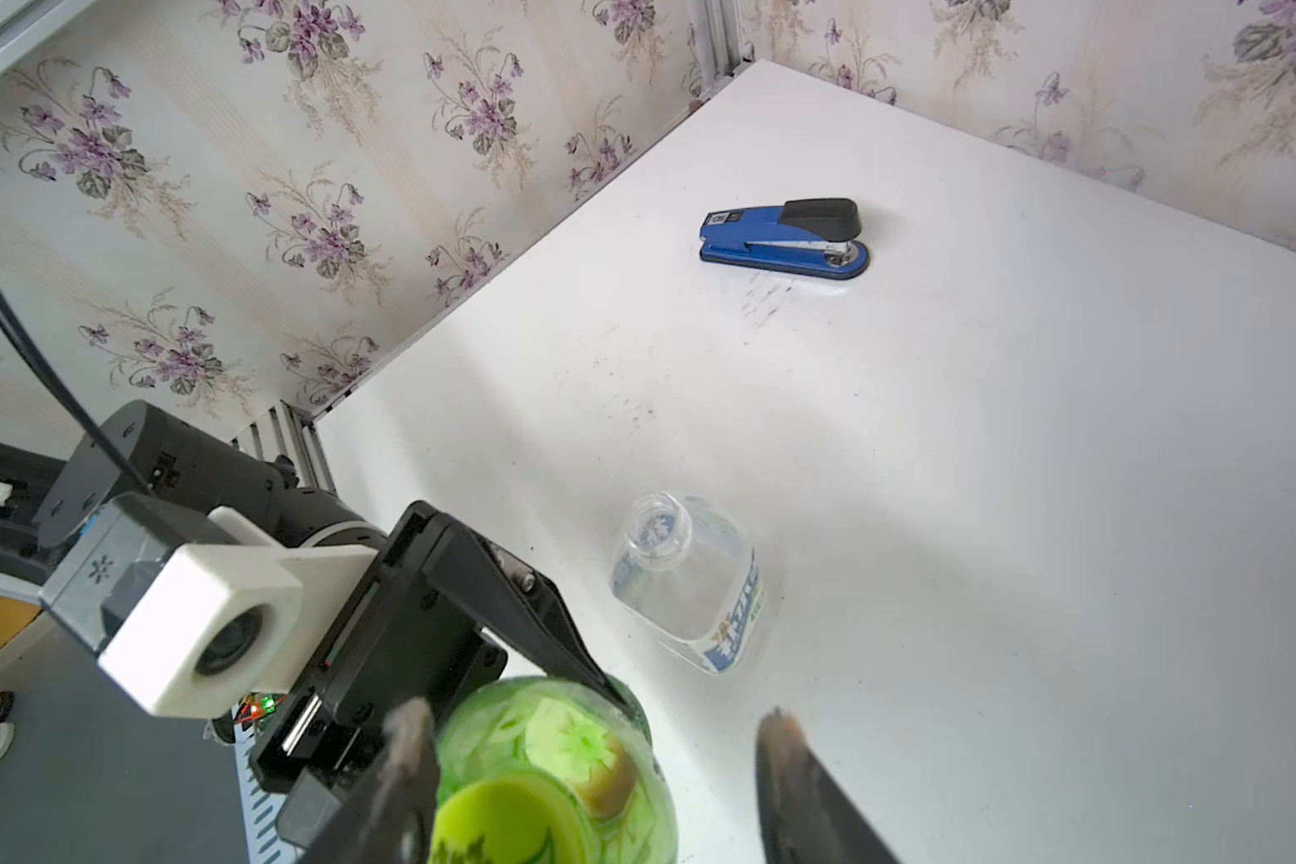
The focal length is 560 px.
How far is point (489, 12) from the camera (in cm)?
61.0
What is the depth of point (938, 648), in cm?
35.0
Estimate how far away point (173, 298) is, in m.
0.600
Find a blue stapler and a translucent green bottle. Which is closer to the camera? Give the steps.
Blue stapler: pixel (799, 238), depth ≈ 50.1 cm
Translucent green bottle: pixel (554, 851), depth ≈ 9.5 cm
Depths: 9.5 < 50.1
Closer to the camera: translucent green bottle
